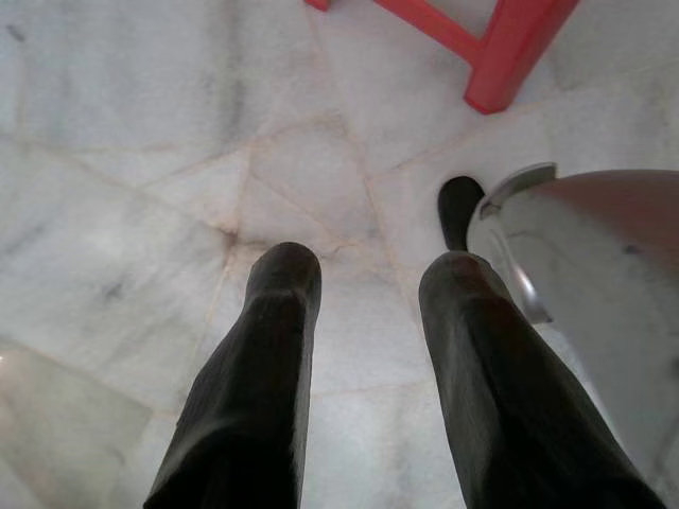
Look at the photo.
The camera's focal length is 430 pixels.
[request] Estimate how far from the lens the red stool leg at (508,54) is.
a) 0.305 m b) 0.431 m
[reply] b) 0.431 m
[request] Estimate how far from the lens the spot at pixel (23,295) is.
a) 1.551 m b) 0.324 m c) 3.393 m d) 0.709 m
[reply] d) 0.709 m
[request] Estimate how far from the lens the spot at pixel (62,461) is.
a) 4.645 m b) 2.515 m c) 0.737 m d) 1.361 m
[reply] c) 0.737 m
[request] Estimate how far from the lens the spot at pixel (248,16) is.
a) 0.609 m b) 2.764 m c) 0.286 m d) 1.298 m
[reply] a) 0.609 m
